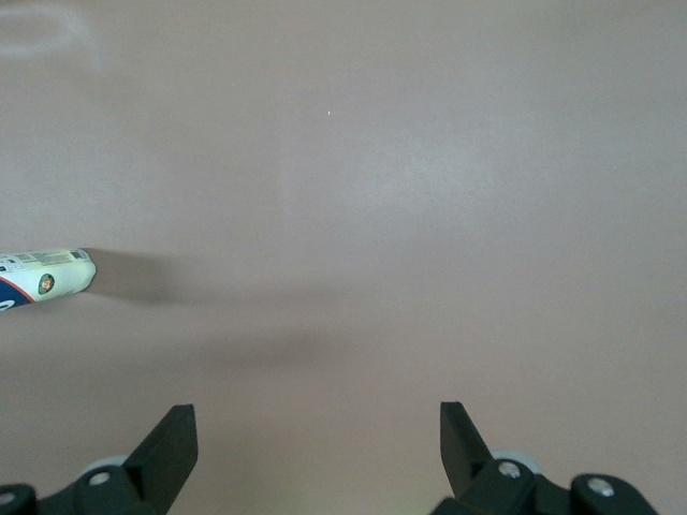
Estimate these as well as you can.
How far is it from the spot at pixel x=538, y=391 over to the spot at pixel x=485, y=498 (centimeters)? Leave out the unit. 66.2
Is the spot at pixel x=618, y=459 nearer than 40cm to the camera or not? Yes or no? No.
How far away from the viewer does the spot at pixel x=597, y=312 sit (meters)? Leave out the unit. 0.659
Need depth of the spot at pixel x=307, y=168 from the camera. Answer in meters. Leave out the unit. 0.649
